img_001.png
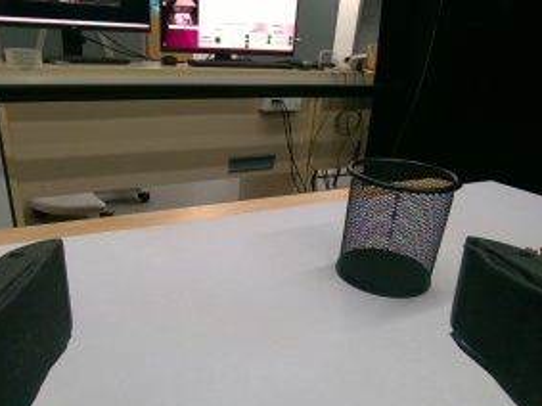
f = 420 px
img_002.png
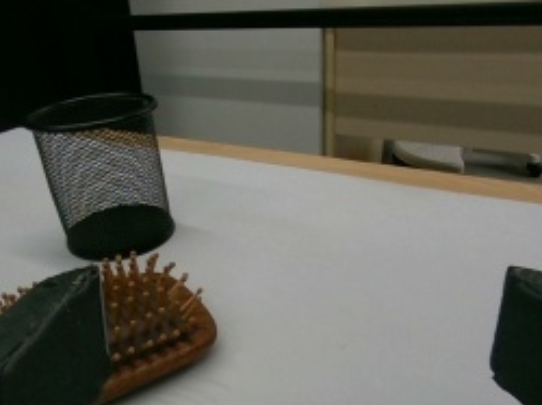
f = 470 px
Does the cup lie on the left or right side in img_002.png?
left
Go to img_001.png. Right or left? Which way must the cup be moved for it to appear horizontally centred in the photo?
left
